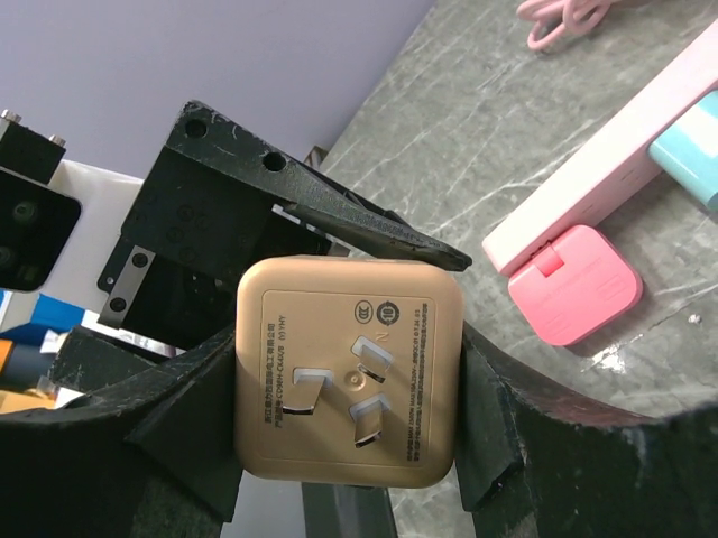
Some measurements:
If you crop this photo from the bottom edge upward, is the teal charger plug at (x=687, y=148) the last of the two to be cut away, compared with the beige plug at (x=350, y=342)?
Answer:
yes
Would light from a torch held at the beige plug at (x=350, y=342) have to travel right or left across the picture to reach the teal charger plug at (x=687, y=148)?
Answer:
right
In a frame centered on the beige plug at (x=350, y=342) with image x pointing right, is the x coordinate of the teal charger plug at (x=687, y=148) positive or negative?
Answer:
positive
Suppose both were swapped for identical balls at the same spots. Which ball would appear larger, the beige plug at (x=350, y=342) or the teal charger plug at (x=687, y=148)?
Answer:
the beige plug
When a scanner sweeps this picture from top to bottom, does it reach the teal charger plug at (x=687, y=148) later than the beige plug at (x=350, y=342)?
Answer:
no
